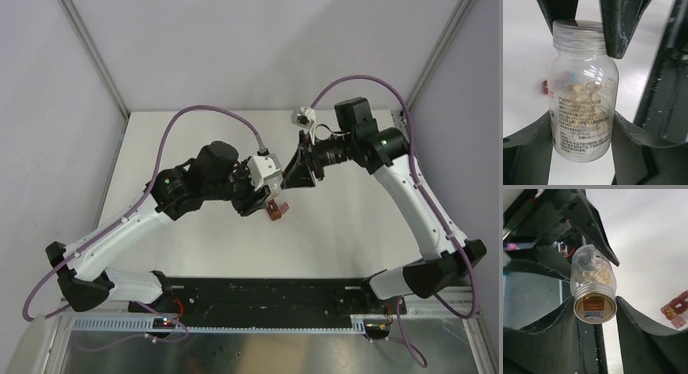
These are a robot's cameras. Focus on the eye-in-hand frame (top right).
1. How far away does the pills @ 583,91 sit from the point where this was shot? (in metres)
0.094
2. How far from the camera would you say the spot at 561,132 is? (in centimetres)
10.8
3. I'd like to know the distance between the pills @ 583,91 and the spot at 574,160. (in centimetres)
5.9
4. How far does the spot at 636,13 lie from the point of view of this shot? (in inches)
3.1
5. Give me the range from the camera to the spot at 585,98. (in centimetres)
9.5
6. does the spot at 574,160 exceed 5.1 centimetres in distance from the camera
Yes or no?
Yes.
